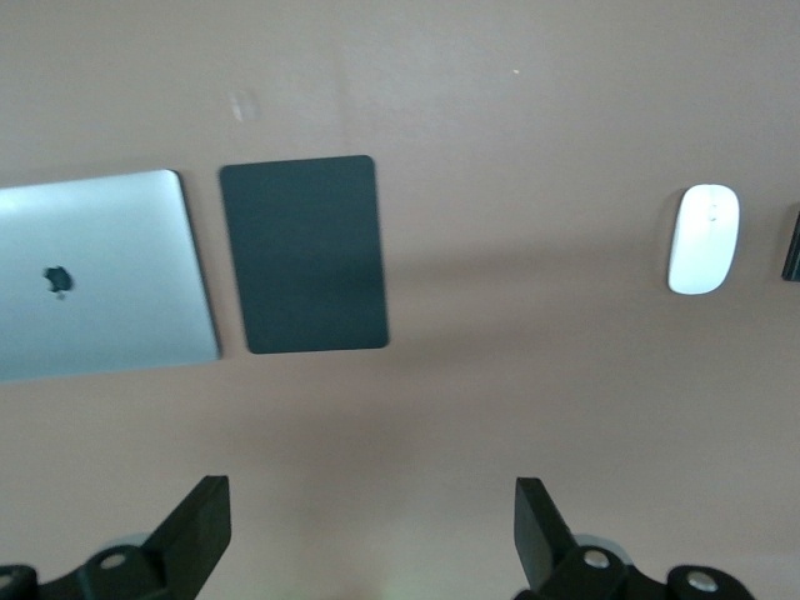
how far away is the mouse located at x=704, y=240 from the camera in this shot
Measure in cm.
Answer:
48 centimetres
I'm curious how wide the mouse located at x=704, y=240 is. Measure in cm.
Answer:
6 centimetres
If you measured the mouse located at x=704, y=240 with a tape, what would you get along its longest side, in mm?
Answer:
113 millimetres
